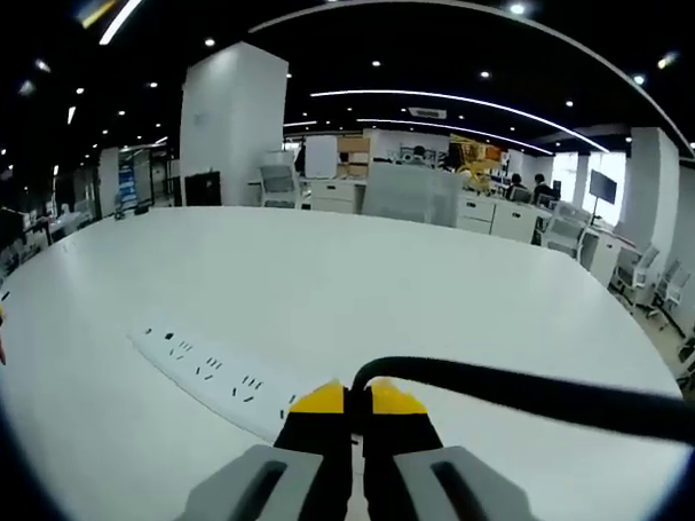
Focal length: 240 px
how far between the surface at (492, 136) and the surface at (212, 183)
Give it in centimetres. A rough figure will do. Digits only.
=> 582
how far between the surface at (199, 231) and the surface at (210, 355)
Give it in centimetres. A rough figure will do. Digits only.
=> 48
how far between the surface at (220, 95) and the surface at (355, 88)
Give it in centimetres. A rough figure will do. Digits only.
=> 319
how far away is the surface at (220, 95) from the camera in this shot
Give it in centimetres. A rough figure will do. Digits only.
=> 199
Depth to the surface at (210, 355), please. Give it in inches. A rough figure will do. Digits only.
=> 7
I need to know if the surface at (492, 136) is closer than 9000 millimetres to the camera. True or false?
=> true
